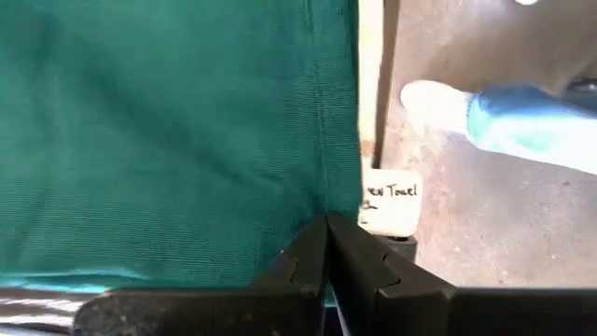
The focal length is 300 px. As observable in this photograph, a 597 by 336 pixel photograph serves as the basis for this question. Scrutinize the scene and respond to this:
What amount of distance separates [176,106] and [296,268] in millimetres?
91

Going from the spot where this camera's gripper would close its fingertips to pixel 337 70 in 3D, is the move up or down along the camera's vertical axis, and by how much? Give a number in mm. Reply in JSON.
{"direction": "up", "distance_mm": 58}

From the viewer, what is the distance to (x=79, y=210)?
4.78 inches

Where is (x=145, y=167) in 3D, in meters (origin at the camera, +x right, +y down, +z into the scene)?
(-0.064, -0.002, 0.123)

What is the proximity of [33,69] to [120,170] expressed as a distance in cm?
5.2

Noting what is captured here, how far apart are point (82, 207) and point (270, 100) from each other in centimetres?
8.8

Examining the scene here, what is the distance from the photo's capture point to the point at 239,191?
12.3cm

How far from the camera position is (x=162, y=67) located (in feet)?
0.400

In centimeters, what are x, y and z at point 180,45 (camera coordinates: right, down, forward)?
(-4.8, -5.1, 12.0)

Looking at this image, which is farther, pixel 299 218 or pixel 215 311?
pixel 299 218

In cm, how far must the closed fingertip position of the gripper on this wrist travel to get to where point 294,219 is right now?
1.6

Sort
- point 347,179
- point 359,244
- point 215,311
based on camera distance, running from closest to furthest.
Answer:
point 215,311, point 359,244, point 347,179

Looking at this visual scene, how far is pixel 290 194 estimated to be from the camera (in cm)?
11.9

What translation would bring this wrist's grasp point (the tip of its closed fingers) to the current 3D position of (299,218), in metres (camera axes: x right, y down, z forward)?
(-0.011, -0.001, 0.008)

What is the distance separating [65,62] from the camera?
12.0 centimetres

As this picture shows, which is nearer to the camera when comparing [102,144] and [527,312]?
[527,312]

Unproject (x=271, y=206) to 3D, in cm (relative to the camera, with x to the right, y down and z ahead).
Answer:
(-1.2, 1.4, 12.0)

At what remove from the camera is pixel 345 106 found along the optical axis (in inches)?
4.59

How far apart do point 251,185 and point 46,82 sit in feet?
0.304

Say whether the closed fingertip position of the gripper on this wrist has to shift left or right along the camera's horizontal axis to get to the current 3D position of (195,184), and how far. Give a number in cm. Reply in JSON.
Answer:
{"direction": "left", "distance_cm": 5.3}

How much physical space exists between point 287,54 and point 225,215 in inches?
2.70

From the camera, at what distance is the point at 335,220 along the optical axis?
0.305ft

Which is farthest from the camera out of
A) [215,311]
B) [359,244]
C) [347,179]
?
[347,179]

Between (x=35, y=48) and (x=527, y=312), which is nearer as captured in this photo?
(x=527, y=312)

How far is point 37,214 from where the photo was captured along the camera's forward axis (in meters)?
0.122

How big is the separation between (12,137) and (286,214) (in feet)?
0.381

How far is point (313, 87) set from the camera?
118 millimetres
